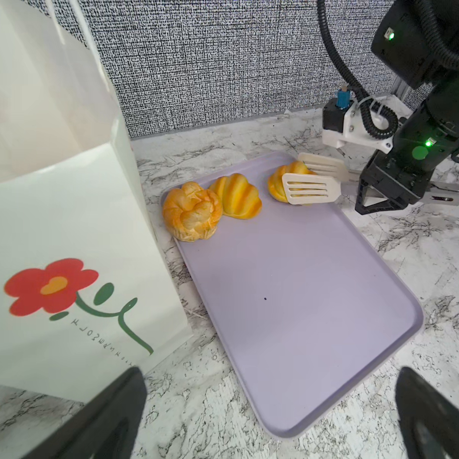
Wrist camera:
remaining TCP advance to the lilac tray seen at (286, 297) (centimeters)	21.8
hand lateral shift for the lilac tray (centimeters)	3.1 right
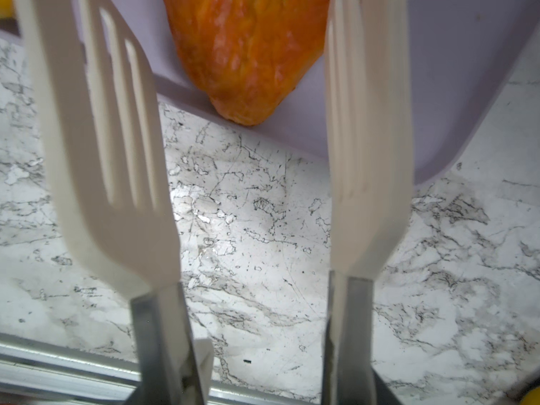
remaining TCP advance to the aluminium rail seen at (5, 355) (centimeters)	4.6
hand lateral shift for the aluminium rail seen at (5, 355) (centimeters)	18.8 left
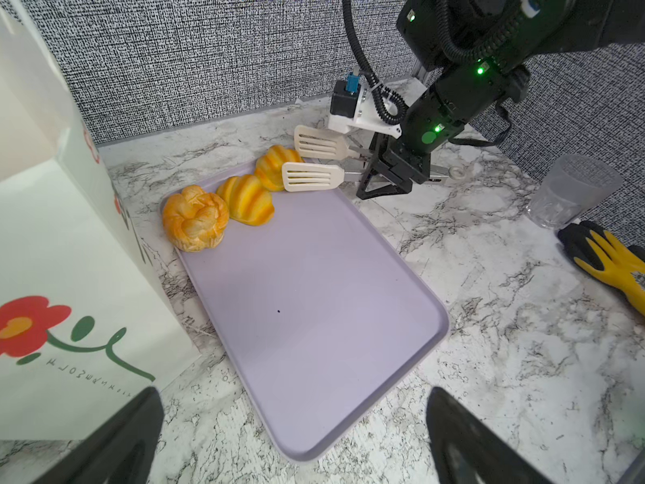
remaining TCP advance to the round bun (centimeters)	26.3
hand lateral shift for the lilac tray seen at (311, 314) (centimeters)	3.0 right
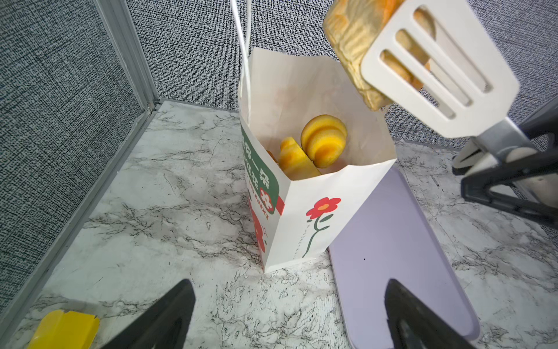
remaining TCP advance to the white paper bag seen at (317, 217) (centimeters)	11.0
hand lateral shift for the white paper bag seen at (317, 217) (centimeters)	3.5 right
